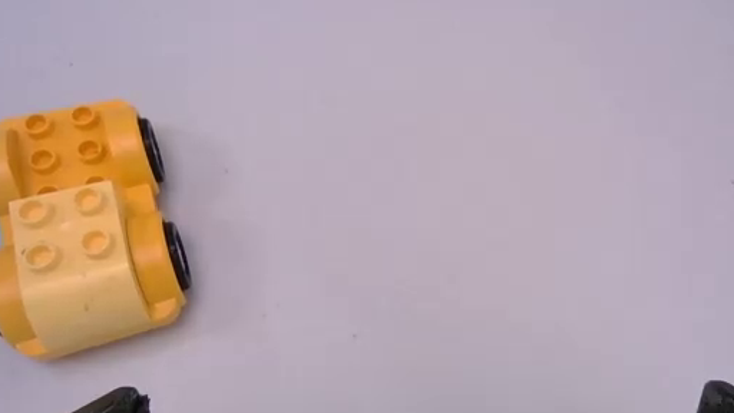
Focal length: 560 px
length estimate for the pale-yellow block: 5.2 cm
the pale-yellow block camera depth: 17.7 cm
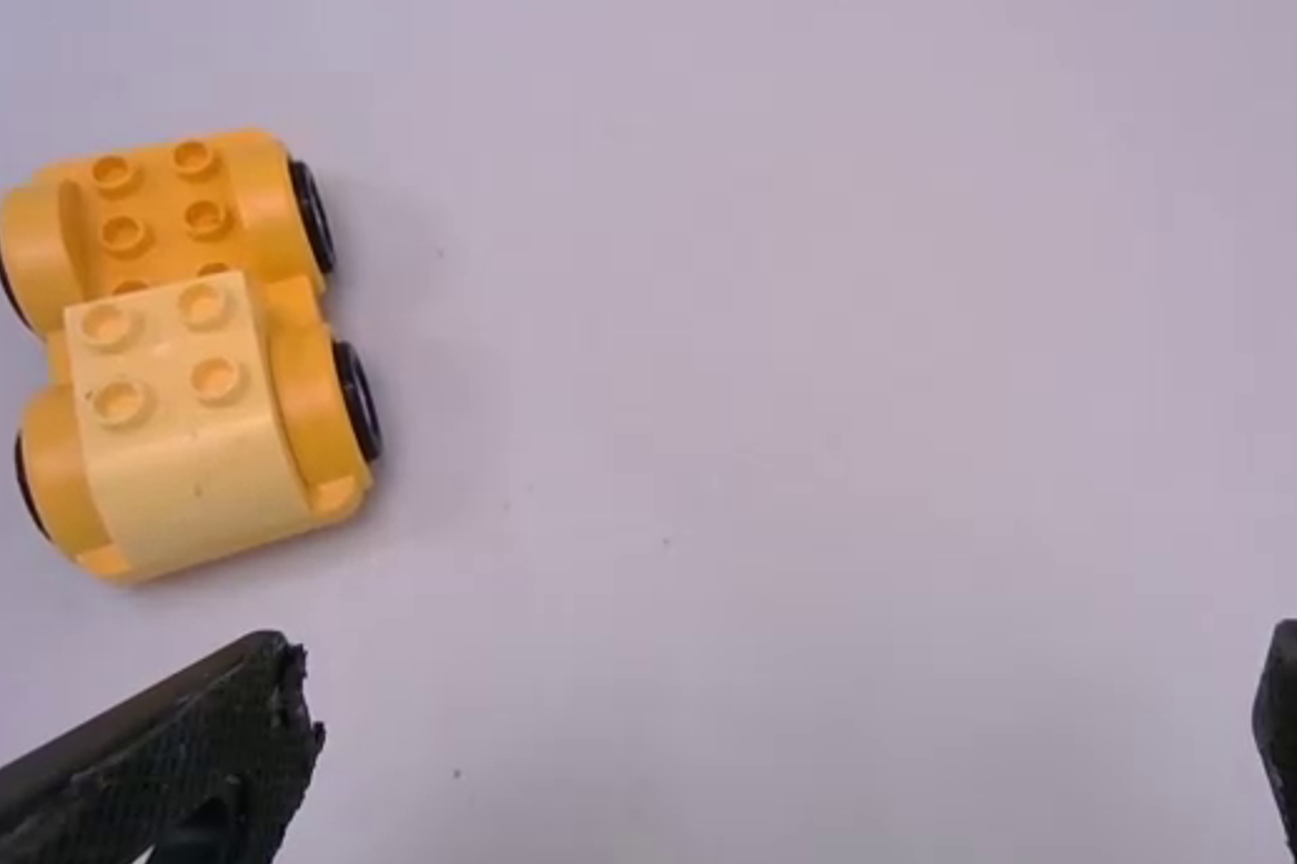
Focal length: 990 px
length estimate for the pale yellow block: 5.2 cm
the car camera depth: 18.2 cm
